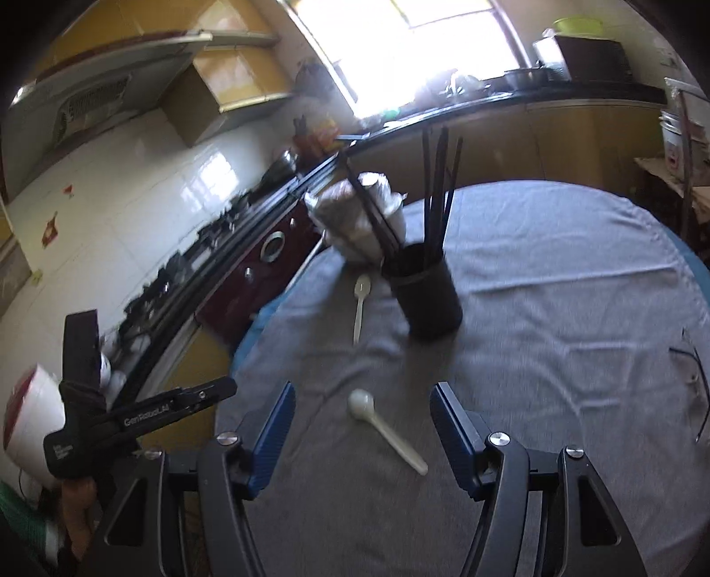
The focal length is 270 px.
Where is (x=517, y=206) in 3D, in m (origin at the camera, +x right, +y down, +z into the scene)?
(0.321, -0.215, 0.456)

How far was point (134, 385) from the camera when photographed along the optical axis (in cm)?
35.2

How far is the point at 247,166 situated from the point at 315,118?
0.554m

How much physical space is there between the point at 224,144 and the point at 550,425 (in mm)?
1710

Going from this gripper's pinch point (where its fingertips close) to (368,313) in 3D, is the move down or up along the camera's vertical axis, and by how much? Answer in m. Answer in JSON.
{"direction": "up", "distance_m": 0.035}

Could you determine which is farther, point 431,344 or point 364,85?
point 364,85

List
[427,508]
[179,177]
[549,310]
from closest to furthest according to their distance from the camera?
[427,508] → [549,310] → [179,177]

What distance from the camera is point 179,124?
876mm

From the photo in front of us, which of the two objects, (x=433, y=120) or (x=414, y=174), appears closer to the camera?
(x=433, y=120)

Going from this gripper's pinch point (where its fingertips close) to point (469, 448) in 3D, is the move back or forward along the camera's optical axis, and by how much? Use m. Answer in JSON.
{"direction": "back", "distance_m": 0.056}

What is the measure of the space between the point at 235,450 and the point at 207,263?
2.017ft

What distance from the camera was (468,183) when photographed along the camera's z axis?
101.9cm

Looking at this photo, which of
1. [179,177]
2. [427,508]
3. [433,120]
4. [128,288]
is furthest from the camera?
[179,177]

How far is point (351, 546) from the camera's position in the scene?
192 millimetres

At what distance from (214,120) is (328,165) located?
597 mm

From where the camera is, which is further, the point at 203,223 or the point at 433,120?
the point at 203,223

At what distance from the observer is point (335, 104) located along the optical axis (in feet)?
4.396

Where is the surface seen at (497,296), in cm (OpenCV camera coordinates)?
(18.5, -2.1, 33.3)

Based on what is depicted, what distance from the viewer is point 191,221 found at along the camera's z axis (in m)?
1.025

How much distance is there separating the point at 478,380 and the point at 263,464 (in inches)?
10.00

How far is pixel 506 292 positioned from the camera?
0.331 m

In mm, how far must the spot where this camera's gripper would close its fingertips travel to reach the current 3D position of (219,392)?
139

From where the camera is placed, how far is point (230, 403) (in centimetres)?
43.6

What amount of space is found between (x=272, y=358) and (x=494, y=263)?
1.348 feet

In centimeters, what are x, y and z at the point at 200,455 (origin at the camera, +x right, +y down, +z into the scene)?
(-4.7, 4.2, 6.2)

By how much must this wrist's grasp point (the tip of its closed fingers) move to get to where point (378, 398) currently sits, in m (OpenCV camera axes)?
(0.022, 0.066, 0.184)

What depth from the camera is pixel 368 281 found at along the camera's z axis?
0.486 metres
